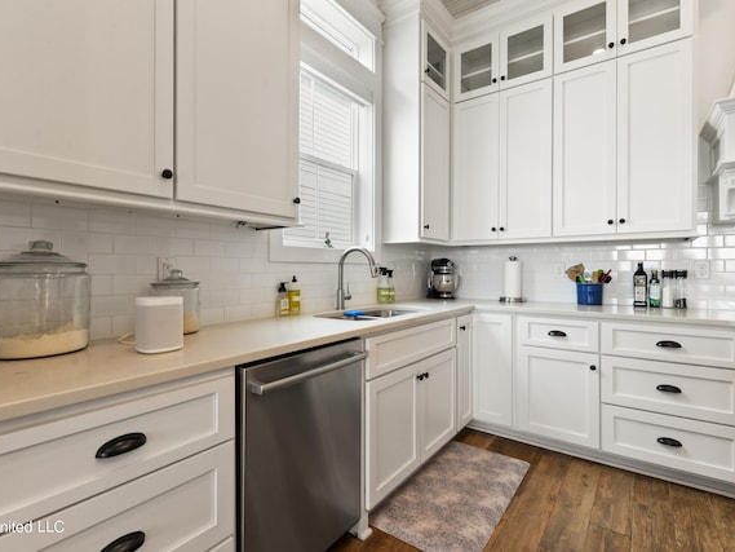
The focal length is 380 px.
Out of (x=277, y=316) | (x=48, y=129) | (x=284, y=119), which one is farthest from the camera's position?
(x=277, y=316)

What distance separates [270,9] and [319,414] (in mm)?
1639

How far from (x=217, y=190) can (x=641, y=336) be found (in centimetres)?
226

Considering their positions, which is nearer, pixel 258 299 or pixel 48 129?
pixel 48 129

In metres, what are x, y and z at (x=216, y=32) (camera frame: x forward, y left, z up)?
(1.39, 0.55, 0.88)

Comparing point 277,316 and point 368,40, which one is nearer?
point 277,316

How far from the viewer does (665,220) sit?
2.29 metres

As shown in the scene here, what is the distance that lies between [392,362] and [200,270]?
964 mm

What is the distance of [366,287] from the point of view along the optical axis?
8.80 feet

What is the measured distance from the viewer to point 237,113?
1467 mm

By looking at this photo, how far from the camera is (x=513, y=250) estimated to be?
310 cm

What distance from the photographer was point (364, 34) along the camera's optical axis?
8.84 feet

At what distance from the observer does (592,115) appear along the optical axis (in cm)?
251

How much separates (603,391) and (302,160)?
7.26 feet

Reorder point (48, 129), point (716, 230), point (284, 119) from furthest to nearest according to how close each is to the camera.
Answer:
1. point (716, 230)
2. point (284, 119)
3. point (48, 129)

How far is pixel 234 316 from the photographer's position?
1.82 metres

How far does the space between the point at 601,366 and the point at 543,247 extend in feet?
3.46

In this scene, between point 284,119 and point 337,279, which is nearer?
point 284,119

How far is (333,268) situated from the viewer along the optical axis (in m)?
2.42

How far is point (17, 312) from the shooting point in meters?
1.08

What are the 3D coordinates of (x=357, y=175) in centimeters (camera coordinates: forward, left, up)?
(275, 7, 72)

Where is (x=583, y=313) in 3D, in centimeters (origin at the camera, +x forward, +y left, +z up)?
(225, -126, -22)

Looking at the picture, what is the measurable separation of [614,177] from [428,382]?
1746mm
